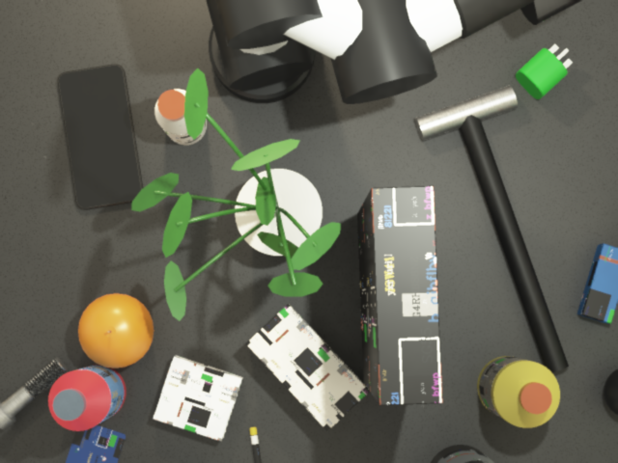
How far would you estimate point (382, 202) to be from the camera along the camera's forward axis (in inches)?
39.52

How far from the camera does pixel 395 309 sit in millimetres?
998

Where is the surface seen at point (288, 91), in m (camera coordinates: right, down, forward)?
(-0.023, -0.153, 1.272)

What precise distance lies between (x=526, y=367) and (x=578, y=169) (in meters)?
0.26

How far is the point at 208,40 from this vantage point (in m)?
1.31

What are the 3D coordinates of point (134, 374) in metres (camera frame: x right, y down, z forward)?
(-0.192, 0.158, 1.285)

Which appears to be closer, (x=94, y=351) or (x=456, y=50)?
(x=94, y=351)

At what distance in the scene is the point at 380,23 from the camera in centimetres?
102.1

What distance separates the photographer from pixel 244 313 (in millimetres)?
1289

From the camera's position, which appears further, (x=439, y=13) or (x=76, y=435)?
(x=76, y=435)

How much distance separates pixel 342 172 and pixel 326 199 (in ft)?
0.11

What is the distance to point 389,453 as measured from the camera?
4.199 ft

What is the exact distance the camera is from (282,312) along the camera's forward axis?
1226 mm

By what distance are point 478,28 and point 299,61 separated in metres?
0.20

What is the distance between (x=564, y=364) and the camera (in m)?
1.26

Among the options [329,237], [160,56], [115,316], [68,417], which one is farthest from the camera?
[160,56]

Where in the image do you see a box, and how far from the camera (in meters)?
(602, 285), 1.264 meters

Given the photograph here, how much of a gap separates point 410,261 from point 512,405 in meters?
0.24
